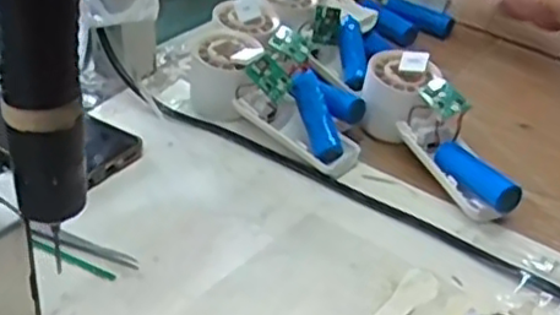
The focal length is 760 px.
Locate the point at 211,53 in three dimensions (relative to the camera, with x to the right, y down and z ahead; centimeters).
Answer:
(-5.4, -8.2, 59.8)

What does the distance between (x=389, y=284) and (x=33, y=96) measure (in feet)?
0.83

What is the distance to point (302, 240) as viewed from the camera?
50.4 cm

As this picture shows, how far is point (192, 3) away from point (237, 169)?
337 mm

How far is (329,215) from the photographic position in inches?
20.66

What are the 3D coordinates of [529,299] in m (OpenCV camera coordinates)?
(0.152, 0.086, 0.470)

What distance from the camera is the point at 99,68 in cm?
66.2

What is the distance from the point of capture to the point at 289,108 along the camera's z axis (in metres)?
0.59

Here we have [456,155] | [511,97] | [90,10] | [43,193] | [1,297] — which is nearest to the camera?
[43,193]

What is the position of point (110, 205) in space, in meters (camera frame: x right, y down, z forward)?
(-0.116, 0.033, 0.518)

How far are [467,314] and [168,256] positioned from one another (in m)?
0.19

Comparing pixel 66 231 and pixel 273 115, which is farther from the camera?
pixel 273 115

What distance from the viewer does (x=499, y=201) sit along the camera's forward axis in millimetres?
509

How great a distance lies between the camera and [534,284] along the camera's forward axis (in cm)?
47.5

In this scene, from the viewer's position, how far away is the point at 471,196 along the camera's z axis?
1.729ft

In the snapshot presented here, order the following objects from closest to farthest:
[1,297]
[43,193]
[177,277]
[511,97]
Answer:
[43,193]
[1,297]
[177,277]
[511,97]

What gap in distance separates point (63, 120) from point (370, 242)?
24.1cm

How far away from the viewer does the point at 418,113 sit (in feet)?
1.87

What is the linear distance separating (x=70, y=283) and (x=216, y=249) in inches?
3.72

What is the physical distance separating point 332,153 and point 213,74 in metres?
0.12

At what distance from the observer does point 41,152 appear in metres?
0.34

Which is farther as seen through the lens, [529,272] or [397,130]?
[397,130]

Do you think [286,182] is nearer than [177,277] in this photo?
No
